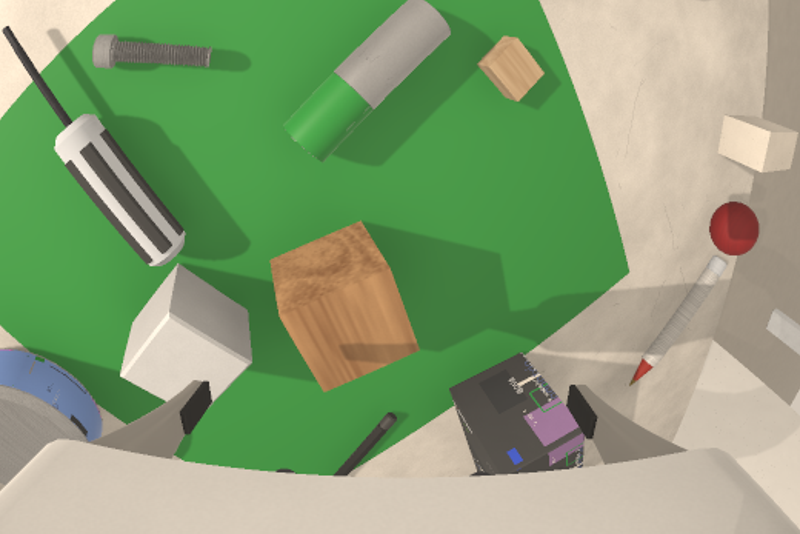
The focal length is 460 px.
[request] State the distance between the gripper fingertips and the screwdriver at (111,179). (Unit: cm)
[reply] 12.1 centimetres, roughly.
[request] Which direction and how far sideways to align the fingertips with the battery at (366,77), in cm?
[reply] For the battery at (366,77): 0.8 centimetres left.
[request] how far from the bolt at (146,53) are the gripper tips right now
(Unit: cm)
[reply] Something like 14.1 centimetres.
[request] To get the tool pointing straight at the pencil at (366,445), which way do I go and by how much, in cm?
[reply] That's 1.7 centimetres left and 10.5 centimetres down.
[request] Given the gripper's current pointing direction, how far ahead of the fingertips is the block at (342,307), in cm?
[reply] 4.5 centimetres.
